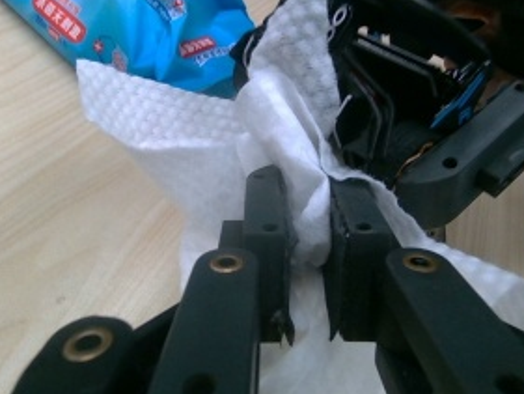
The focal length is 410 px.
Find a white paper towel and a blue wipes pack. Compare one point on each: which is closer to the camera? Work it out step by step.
White paper towel: at (278, 120), depth: about 9.9 cm
Blue wipes pack: at (138, 10), depth: about 22.8 cm
Compare the depths: 9.9 < 22.8
Answer: white paper towel
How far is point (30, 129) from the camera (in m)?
0.227
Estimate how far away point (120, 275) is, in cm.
18.4
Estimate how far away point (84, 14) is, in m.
0.246
